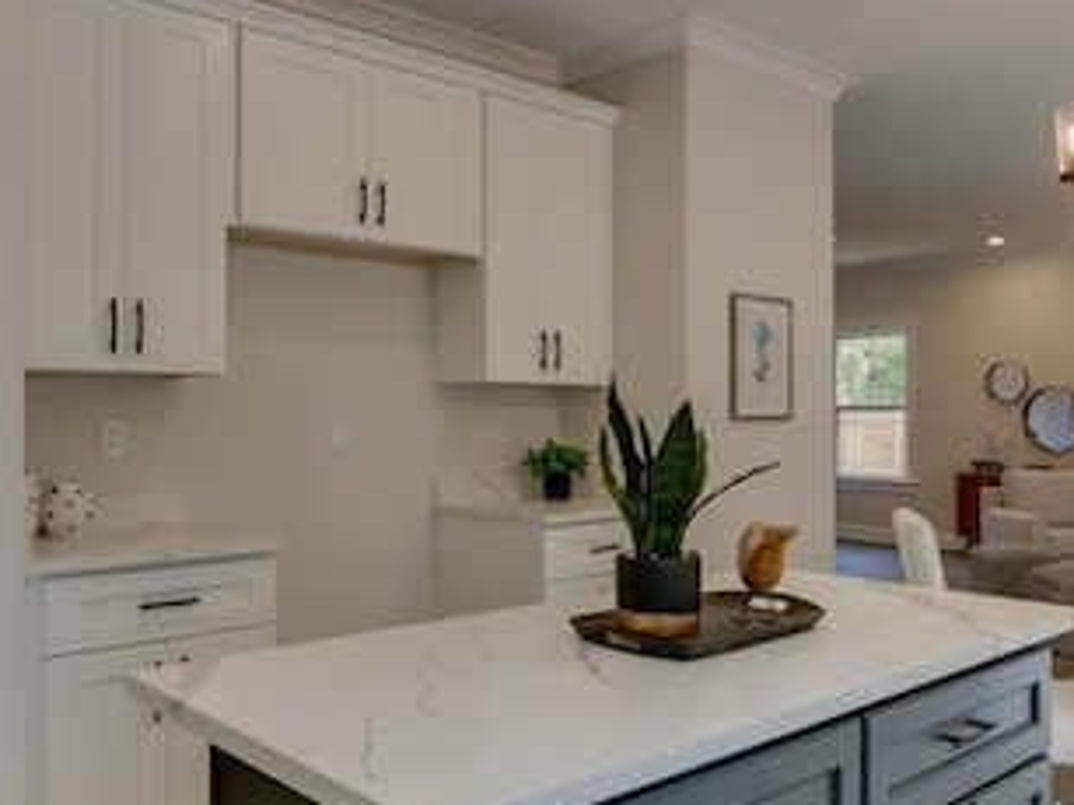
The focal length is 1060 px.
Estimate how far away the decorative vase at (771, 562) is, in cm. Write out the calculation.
Opposite edges: (765, 523), (765, 593)
Physical size ≈ 12.9 cm
Apparent size = 593 − 523 = 70 px
Depth = focal length × physical size ÷ apparent size = 1060 × 12.9 ÷ 70 = 195.3 cm
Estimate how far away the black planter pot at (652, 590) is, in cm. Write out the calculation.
Opposite edges: (615, 595), (702, 595)
Physical size ≈ 14.0 cm
Apparent size = 702 − 615 = 87 px
Depth = focal length × physical size ÷ apparent size = 1060 × 14.0 ÷ 87 = 170.6 cm
